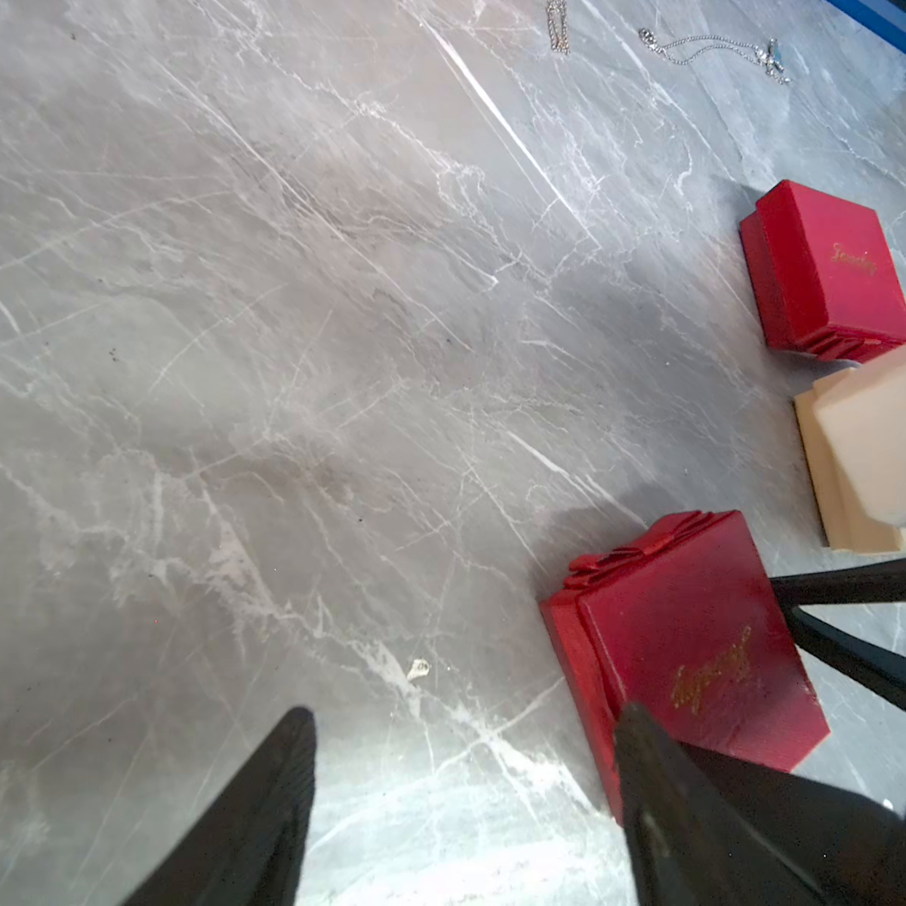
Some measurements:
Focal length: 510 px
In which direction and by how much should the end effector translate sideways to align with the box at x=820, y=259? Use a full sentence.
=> The lateral move that lines the hand up with the box at x=820, y=259 is 0.190 meters to the right.
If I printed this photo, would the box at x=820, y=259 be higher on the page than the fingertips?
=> Yes.
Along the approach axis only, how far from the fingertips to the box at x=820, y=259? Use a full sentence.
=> Looking down the gripper's axis, the fingertips are behind the box at x=820, y=259 by 0.225 meters.
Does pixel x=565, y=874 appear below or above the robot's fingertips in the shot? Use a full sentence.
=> In the shot, pixel x=565, y=874 is below the robot's fingertips.
